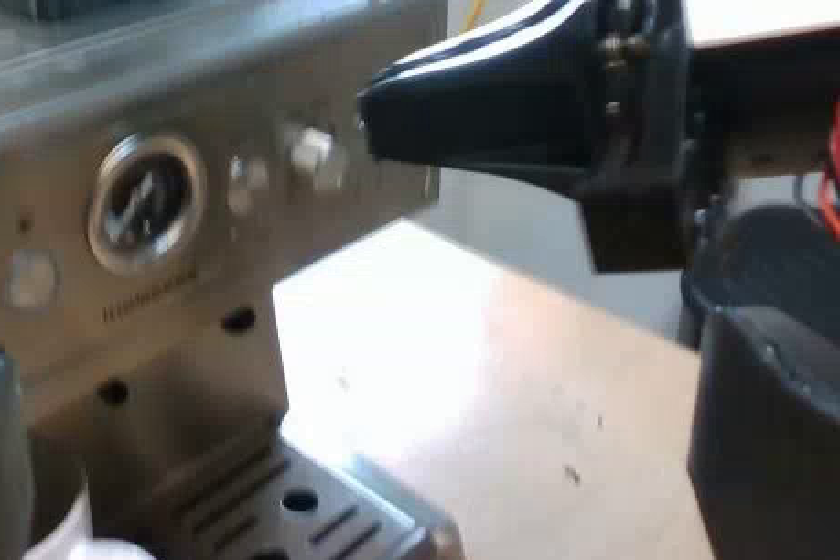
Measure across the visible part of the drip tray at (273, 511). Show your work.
True span ≈ 13.0 cm
Edges: (156, 503), (420, 503)
Apparent span = 420 − 156 = 264 px
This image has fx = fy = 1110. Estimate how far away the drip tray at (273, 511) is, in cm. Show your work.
Distance = focal length × true span ÷ apparent span = 1110 × 13.0 ÷ 264 = 54.7 cm
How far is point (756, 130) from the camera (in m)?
0.25
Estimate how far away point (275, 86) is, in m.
0.38
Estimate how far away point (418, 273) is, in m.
0.85
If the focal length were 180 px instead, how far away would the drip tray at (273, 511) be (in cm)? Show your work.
Distance = focal length × true span ÷ apparent span = 180 × 13.0 ÷ 264 = 8.9 cm
